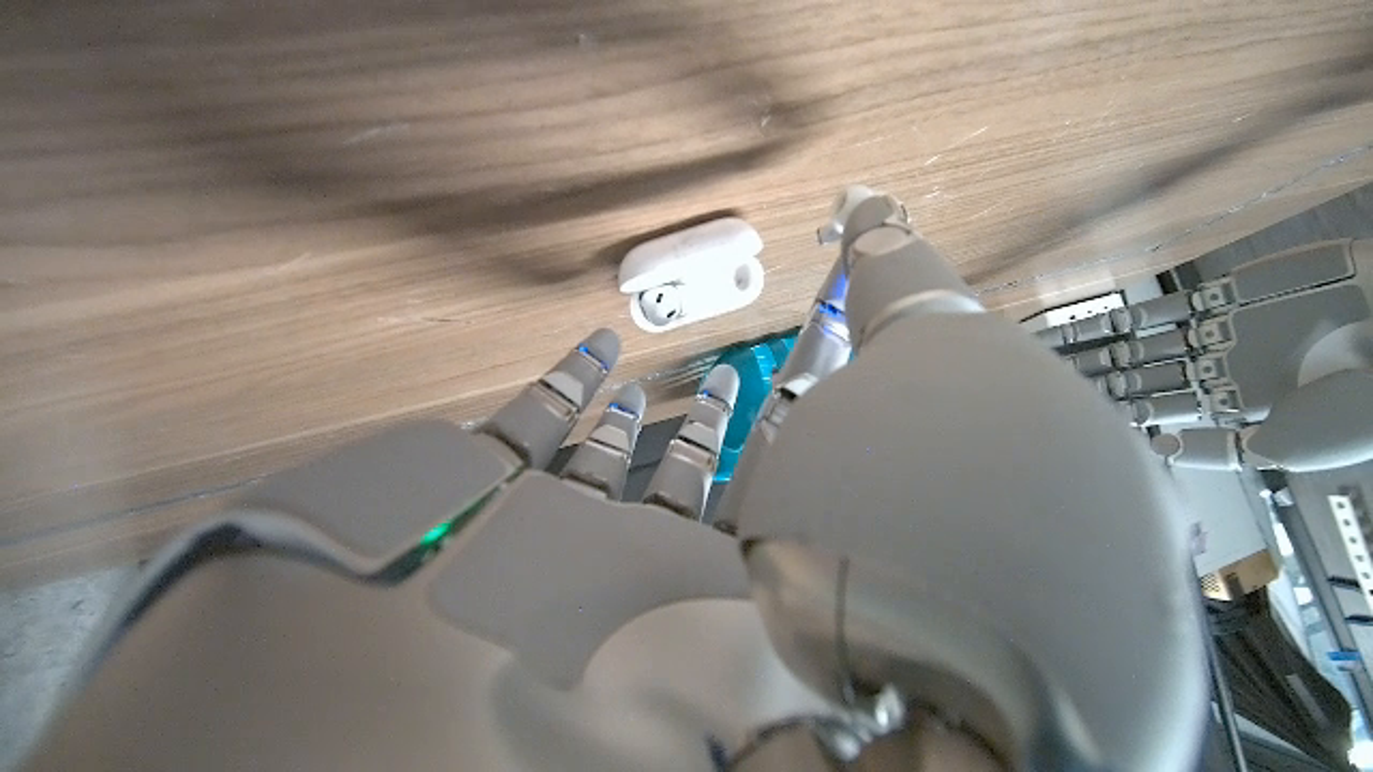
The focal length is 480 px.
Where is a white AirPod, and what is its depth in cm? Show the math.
Pixel: (689, 271)
Edges: (629, 294), (758, 254)
Apparent span = sqrt((758 - 629)**2 + (294 - 254)**2) = 135 px
True span ~ 5.8 cm
Depth = focal length * true span / apparent span = 480 * 5.8 / 135 = 20.6 cm
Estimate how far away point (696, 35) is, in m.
0.113
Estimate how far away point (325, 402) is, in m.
0.260
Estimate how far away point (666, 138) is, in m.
0.143
